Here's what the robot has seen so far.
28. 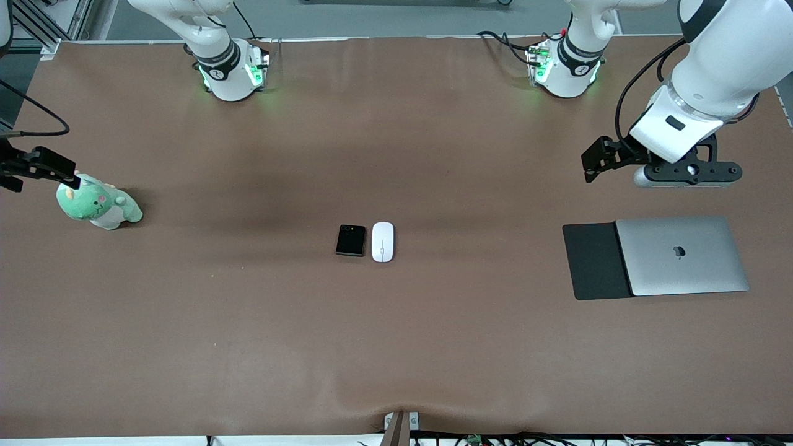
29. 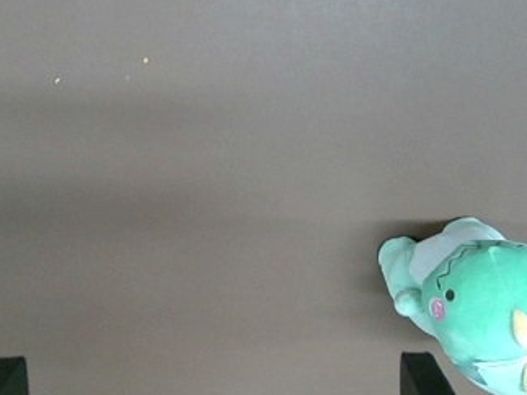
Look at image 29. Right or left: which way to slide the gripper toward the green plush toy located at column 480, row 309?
Relative to my fingers, the green plush toy located at column 480, row 309 is on my right.
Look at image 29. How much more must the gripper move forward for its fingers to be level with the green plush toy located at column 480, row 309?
Along the tool axis, the green plush toy located at column 480, row 309 sits beyond the tool tip by 25.9 centimetres.
